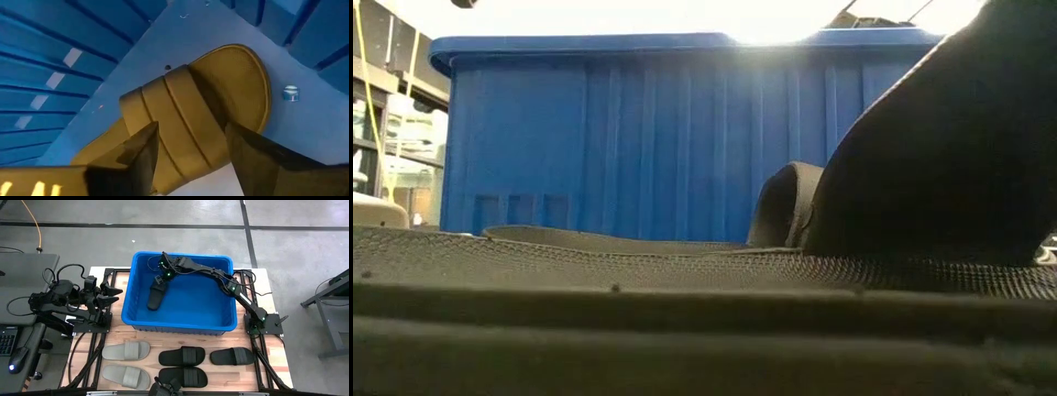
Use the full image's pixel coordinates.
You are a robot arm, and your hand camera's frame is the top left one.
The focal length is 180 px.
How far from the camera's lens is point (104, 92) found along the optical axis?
0.24 meters

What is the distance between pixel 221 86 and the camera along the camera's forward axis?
0.18 m

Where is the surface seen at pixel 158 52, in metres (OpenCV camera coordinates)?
(-0.022, -0.056, 0.214)

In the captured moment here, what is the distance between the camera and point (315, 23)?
108mm

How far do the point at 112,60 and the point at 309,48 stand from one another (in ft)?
0.66

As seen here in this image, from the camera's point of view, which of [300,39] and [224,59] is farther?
[224,59]

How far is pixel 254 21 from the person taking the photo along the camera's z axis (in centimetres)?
16.6

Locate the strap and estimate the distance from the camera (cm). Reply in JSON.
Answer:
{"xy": [180, 125], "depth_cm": 14.2}

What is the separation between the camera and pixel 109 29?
0.603 feet

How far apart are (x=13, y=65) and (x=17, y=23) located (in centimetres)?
3.8

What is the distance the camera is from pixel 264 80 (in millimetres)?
162

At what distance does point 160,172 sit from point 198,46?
0.440 feet

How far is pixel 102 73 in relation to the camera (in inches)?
8.84

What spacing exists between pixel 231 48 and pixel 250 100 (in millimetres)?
55

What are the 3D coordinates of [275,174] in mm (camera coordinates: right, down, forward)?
(34, 26, 61)

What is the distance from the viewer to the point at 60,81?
190mm

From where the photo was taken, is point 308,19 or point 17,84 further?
point 17,84

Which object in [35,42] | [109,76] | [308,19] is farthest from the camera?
[109,76]
